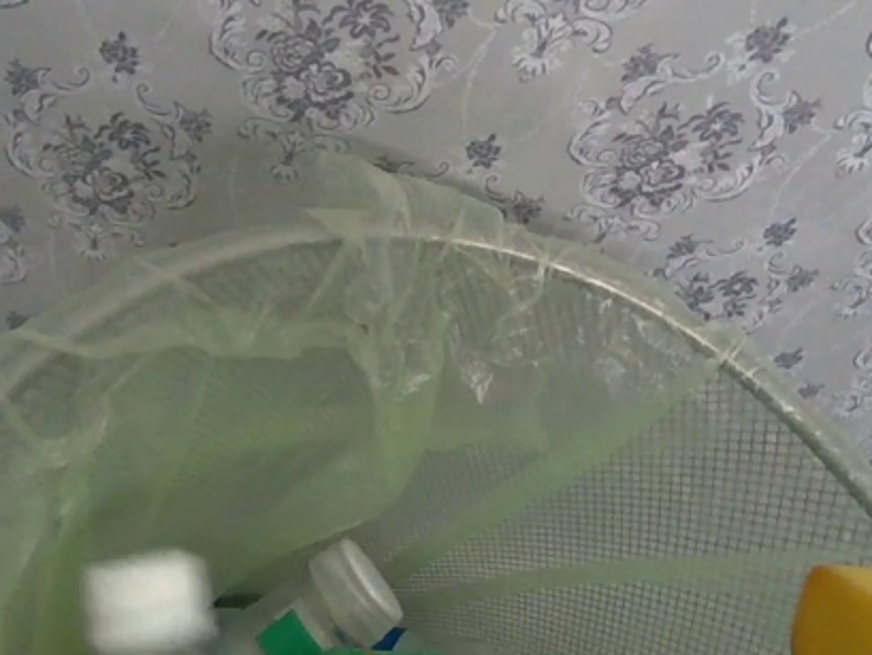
1. Depth reading at the white ribbed cap located at (x=148, y=602) in centimetres?
Around 22.1 cm
2. In the real world, how wide is the white ribbed cap located at (x=148, y=602) in centimetres?
Around 3.3 cm
